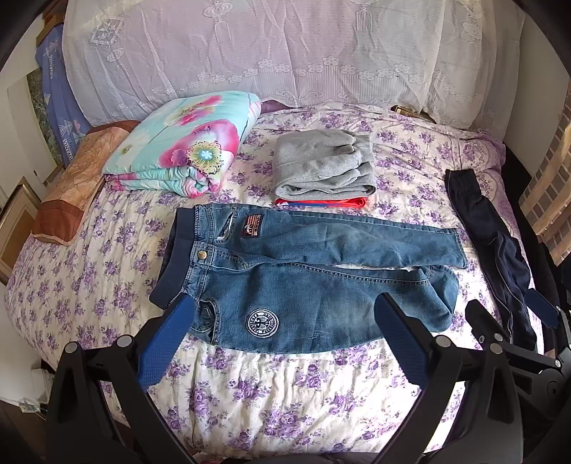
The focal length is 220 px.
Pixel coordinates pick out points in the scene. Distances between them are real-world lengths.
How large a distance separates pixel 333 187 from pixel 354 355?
0.337 meters

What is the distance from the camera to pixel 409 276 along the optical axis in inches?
14.18

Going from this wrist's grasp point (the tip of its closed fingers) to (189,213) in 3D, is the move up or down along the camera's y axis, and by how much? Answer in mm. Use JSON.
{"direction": "up", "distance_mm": 78}

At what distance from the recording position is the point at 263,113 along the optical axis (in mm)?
750

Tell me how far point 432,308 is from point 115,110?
1321mm

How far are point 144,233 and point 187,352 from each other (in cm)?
30.5

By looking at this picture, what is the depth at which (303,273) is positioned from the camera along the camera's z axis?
1.340 ft

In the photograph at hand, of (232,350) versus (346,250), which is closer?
(232,350)

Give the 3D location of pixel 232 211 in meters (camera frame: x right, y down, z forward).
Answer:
(-0.110, -0.051, 0.464)

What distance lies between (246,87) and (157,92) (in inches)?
15.09

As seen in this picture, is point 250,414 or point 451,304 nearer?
point 250,414

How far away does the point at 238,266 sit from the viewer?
1.329 ft

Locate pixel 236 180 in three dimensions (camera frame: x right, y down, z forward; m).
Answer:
(-0.125, -0.144, 0.562)

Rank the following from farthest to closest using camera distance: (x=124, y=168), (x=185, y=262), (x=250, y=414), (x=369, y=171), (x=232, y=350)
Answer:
(x=124, y=168), (x=369, y=171), (x=185, y=262), (x=232, y=350), (x=250, y=414)

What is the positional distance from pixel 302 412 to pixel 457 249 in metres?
0.492

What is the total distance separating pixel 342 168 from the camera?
0.437m

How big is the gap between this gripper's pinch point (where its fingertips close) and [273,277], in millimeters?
274

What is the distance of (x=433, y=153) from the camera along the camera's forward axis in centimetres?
58.1

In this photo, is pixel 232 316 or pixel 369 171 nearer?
pixel 232 316

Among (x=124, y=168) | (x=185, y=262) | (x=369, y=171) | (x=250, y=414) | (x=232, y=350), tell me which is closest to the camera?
(x=250, y=414)

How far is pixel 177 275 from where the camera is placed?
0.362 meters

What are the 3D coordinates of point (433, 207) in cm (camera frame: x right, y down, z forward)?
(42.4, -7.8, 51.5)

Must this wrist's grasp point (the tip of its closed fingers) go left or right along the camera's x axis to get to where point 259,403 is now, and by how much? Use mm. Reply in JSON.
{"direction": "left", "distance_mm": 39}

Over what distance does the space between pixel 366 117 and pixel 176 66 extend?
0.711m

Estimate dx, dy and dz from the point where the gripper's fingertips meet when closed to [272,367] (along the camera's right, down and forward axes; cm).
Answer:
(-1.8, 18.5, 18.5)

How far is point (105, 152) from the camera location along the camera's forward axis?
586 mm

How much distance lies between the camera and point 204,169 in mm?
472
